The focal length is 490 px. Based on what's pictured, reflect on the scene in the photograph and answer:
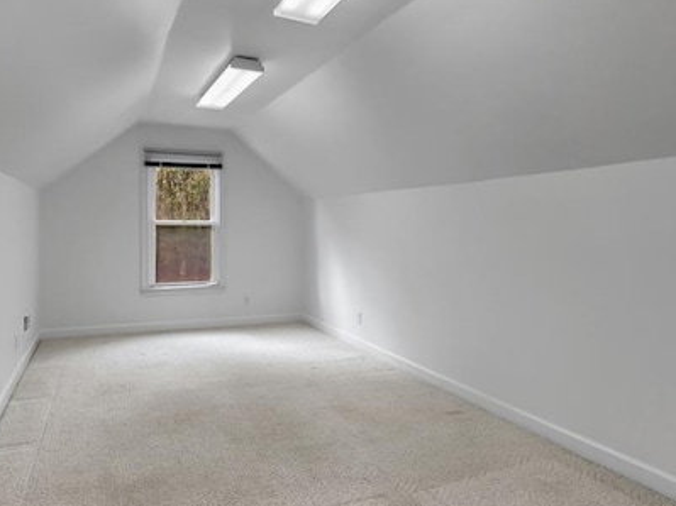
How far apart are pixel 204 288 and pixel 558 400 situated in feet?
13.3

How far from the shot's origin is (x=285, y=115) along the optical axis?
422 cm

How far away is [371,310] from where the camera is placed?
15.5 ft

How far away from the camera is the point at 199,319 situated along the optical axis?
5.74 meters

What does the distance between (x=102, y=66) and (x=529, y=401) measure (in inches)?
121

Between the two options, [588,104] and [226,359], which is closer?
[588,104]

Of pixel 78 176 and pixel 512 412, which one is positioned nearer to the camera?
pixel 512 412

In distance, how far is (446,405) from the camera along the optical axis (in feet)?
11.3

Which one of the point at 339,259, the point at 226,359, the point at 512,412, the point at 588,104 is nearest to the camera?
the point at 588,104

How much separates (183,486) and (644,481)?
2.16 meters

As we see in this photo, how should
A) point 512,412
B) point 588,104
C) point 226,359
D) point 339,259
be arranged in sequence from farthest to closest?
point 339,259 → point 226,359 → point 512,412 → point 588,104

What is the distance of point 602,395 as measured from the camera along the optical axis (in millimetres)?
2655

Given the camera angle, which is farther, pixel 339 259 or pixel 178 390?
pixel 339 259

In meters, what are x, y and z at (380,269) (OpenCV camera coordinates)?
(0.37, 0.15, 4.57)

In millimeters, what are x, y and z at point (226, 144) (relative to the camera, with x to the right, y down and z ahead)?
(-1333, -1279, 5728)

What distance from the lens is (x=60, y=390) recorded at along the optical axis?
138 inches

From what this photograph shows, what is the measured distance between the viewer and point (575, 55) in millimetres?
2091

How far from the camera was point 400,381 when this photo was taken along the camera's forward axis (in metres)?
3.96

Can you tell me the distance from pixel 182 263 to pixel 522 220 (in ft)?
13.1

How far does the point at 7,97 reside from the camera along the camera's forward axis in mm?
2012

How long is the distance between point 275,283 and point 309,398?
2709mm

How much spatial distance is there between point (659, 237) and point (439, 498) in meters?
1.56

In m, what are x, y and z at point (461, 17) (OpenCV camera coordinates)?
(0.54, -1.05, 2.22)
